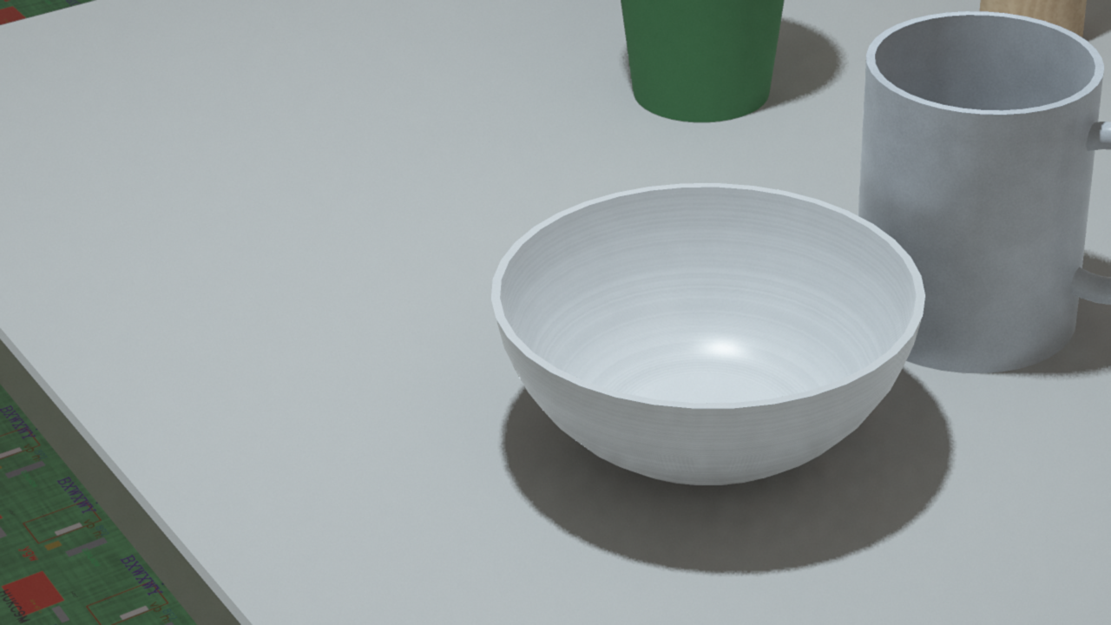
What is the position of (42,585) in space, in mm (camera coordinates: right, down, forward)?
(-495, 264, 2299)

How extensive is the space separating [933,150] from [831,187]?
16.2 centimetres

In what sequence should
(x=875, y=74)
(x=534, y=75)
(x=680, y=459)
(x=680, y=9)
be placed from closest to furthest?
(x=680, y=459) < (x=875, y=74) < (x=680, y=9) < (x=534, y=75)

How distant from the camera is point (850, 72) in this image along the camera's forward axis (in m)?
1.071

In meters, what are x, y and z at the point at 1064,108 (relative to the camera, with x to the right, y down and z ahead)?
(0.174, -0.069, 0.812)

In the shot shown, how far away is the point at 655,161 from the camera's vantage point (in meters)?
1.004

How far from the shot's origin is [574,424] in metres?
0.775

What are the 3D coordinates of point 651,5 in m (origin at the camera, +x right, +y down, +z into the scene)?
(0.041, -0.130, 1.005)

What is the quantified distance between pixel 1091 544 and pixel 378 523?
0.234 metres

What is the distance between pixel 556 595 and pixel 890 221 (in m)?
0.193

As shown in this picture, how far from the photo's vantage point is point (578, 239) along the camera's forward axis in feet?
2.806

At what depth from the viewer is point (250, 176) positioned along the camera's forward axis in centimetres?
100.0

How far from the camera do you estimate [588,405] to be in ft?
2.493

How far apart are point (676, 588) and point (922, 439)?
120 millimetres

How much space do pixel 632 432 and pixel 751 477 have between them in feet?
0.161

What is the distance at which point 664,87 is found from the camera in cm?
102.7

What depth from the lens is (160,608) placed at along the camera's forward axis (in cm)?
226.5

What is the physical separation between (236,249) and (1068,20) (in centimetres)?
39.6

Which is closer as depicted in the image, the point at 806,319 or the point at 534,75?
the point at 806,319

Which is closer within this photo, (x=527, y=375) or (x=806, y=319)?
(x=527, y=375)

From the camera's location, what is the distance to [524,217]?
0.966 meters

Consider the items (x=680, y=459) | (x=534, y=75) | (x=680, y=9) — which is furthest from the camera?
(x=534, y=75)

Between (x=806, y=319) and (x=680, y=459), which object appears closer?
(x=680, y=459)
